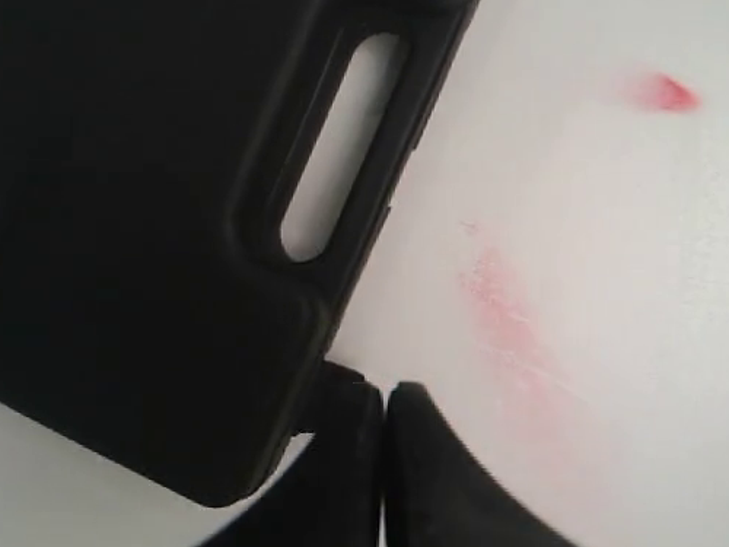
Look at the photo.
Point (242, 467) vs point (400, 298): is the first one nearer the camera?
yes

Of point (557, 355) and point (287, 365), which one is farther from the camera?
point (557, 355)

Give me the direct distance from point (127, 489) to point (242, 467).
~9.0cm

Judge whether point (127, 489) lies more than 80cm away from the camera.
no

